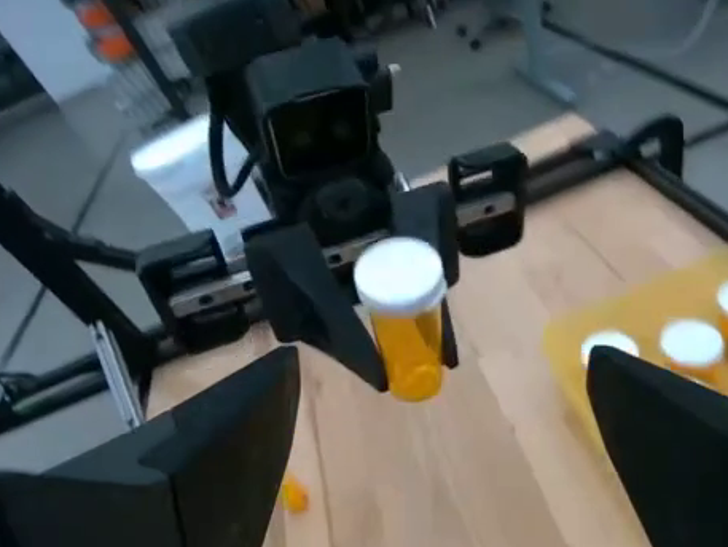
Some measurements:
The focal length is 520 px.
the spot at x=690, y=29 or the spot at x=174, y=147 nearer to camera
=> spot at x=174, y=147
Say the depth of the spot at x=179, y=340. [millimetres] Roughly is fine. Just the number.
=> 240
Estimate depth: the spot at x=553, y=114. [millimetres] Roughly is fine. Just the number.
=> 2560
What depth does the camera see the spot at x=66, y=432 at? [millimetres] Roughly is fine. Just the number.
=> 739
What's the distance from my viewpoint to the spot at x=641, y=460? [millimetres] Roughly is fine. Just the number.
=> 83
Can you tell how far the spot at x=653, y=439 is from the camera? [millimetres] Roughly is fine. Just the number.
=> 79
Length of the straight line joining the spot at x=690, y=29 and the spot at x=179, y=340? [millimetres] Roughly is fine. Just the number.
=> 3379
